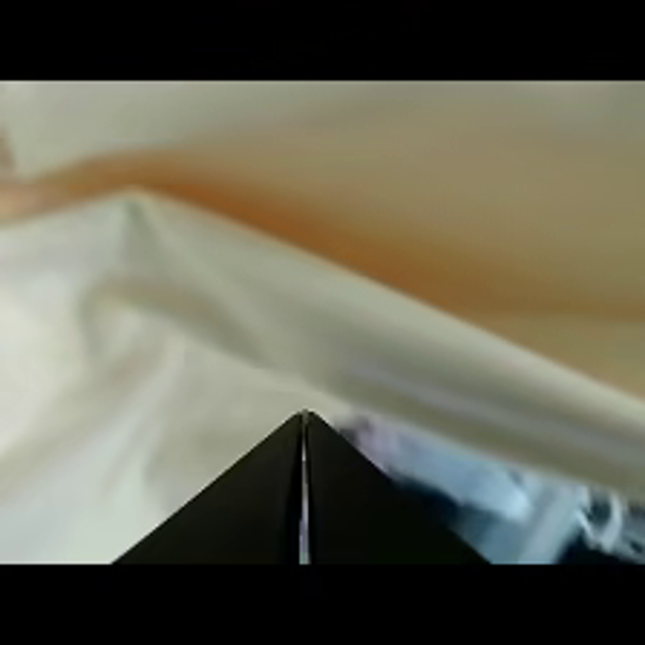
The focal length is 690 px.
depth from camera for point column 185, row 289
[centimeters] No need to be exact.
28 cm.
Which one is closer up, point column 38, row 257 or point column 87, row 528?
Point column 38, row 257.
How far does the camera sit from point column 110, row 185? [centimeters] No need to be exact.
24 cm.
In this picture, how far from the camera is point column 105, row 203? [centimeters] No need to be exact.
24 cm.
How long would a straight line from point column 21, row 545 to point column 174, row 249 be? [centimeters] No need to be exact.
12 cm.
